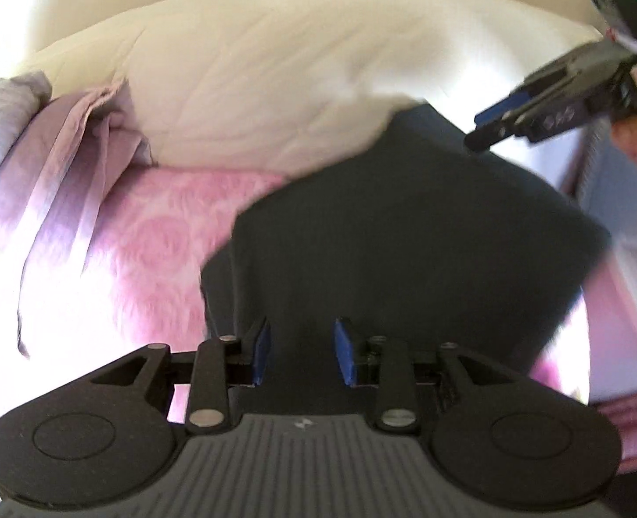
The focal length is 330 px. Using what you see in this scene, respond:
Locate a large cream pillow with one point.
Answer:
(266, 78)

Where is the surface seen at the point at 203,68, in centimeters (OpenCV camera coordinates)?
(-15.3, -25.6, 36.6)

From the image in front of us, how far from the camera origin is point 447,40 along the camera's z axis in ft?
0.951

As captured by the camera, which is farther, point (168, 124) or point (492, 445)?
point (168, 124)

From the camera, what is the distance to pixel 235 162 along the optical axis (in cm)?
44.0

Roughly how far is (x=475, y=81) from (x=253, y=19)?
29.0cm

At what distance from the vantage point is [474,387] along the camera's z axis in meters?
0.068

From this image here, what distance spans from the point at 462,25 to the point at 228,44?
295 mm

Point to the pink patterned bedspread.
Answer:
[156,245]

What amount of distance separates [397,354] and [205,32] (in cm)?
46.7

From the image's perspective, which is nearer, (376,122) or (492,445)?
(492,445)

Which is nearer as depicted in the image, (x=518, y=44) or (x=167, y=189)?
(x=518, y=44)

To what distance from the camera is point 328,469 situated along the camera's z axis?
0.049 meters

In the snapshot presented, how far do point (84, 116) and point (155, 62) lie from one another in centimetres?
14.6

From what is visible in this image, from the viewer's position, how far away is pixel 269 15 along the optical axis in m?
0.334

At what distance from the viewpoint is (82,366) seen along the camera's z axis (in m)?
0.382

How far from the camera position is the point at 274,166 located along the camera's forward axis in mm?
429

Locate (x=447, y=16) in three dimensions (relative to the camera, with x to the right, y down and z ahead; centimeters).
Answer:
(15.5, -28.1, 28.2)

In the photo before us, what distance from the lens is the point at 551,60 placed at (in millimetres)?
263

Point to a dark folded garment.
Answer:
(397, 235)
